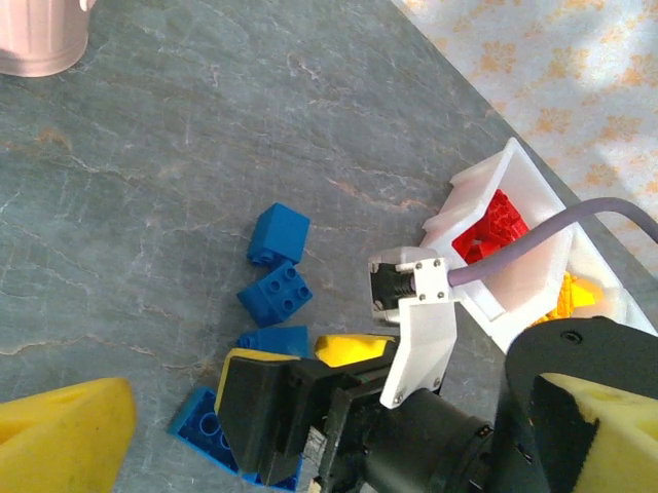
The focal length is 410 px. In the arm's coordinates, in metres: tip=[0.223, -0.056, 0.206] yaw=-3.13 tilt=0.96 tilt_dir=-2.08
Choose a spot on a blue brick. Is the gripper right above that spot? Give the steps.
Blue brick: at (275, 297)
Spot straight below the gripper: (145, 393)
Offset right in the image ≈ 0.068 m
Offset up in the image ≈ 0.061 m
Image right, in the arm's axes = (cos(yaw), sin(yaw)) = (cos(-3.13), sin(-3.13)) = (-1.000, -0.012)
Image up, in the arm's axes = (-sin(yaw), cos(yaw)) = (0.012, -1.000)
Move = offset right · image right + offset up · image up = 0.068 · (-1.000, -0.012) + 0.061 · (0.012, -1.000) = (-0.067, -0.062) m
Target = tip + move = (0.223, -0.056) + (-0.067, -0.062) = (0.156, -0.118) m
Distance to move = √((-0.067)² + (-0.062)²) = 0.091 m
Lined up (within 0.02 m)? 0.091 ≥ 0.02, so no
